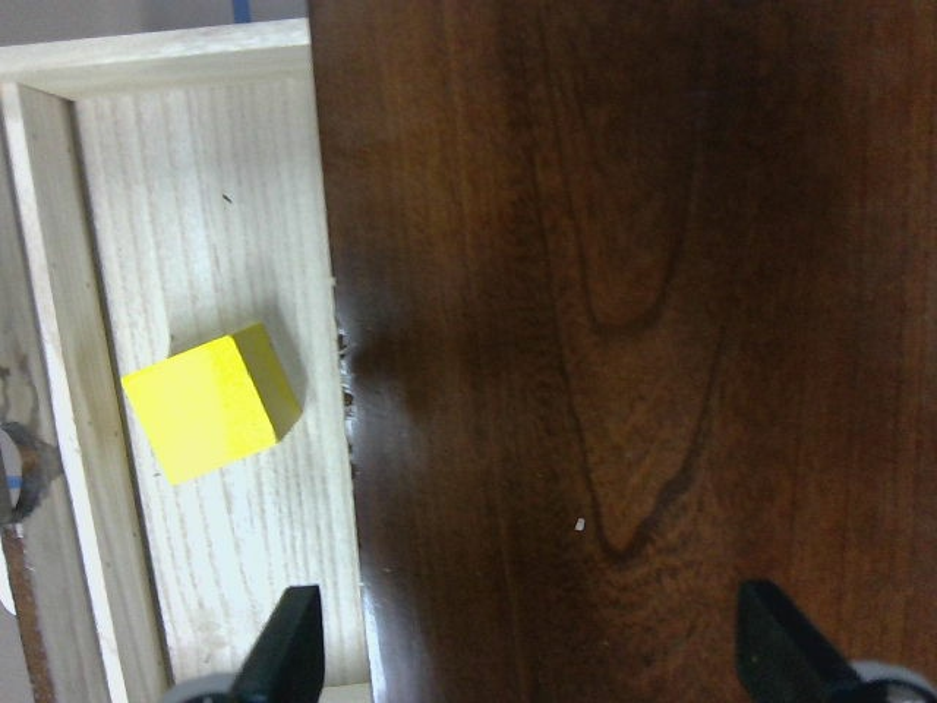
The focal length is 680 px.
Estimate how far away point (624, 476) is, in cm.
25.9
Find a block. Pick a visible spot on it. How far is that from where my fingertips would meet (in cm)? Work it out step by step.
Where the fingertips would meet: pixel (525, 597), depth ≈ 16.0 cm
Block: pixel (215, 403), depth ≈ 27.9 cm
Ahead = object depth - fingertip depth = 27.9 - 16.0 = 11.9 cm
Right of the fingertips ≈ -11.8 cm
Down from the fingertips ≈ -3.7 cm
Total distance = √(ahead² + right² + down²) = √(11.9² + (-11.8)² + (-3.7)²) = 17.2 cm
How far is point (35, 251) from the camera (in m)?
0.276
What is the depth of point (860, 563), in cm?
27.4
